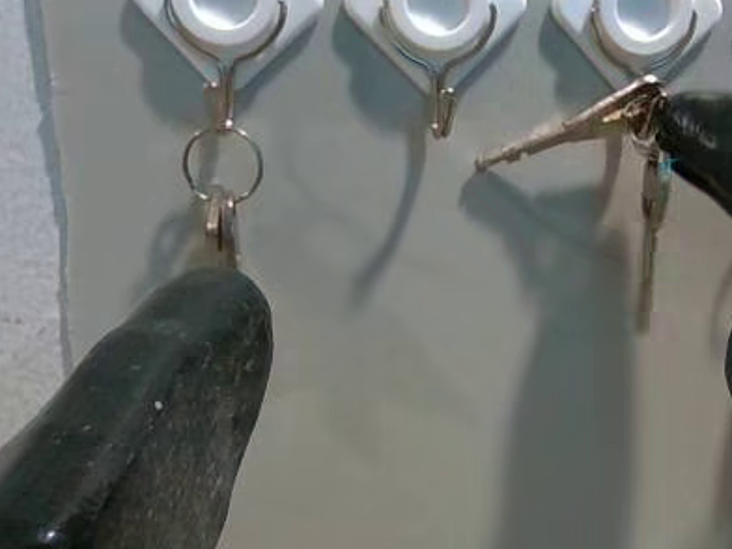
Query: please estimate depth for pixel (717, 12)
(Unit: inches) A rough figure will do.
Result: 8 in
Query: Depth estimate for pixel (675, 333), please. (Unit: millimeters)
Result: 236 mm
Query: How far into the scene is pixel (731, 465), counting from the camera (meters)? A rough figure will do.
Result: 0.25 m
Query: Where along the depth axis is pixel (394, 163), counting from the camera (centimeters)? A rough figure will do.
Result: 22 cm
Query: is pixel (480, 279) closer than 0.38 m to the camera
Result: yes
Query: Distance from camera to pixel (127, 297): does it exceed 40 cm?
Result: no
